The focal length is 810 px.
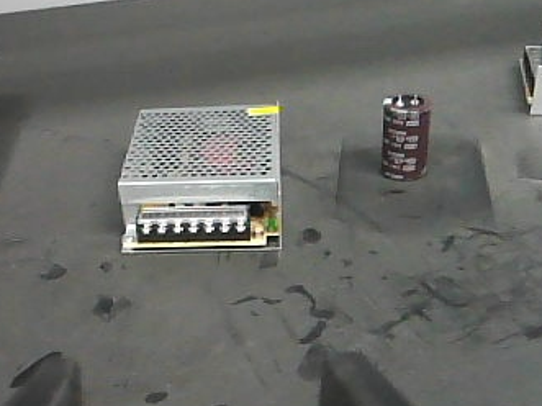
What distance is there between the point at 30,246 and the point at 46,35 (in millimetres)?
398

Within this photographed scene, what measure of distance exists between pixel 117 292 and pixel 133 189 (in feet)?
0.210

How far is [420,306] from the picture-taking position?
0.433 metres

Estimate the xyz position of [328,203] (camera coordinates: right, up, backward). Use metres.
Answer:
(0.036, -0.001, -0.523)

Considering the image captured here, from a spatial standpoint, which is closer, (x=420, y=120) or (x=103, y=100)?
(x=420, y=120)

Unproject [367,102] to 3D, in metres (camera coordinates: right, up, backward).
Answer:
(0.076, 0.080, -0.653)

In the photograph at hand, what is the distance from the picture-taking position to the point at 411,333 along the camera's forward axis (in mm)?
415

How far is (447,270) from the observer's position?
1.507 ft

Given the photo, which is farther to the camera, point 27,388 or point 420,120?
point 420,120

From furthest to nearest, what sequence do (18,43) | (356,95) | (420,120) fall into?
(18,43)
(356,95)
(420,120)

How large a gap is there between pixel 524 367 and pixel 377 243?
11.9 cm

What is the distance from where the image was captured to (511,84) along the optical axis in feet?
2.195

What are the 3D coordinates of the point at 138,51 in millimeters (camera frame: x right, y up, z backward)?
(-128, 146, -775)

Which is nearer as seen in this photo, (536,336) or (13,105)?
(536,336)

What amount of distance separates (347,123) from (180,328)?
0.258 m

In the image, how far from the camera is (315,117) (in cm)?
63.6

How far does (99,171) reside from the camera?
1.877 feet

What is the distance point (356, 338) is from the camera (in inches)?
16.26

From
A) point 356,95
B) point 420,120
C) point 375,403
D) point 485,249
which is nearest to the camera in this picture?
point 375,403

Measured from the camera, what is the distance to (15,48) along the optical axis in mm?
794

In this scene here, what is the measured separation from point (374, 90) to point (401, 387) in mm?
339

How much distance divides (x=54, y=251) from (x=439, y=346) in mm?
232

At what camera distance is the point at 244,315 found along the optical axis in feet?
1.408
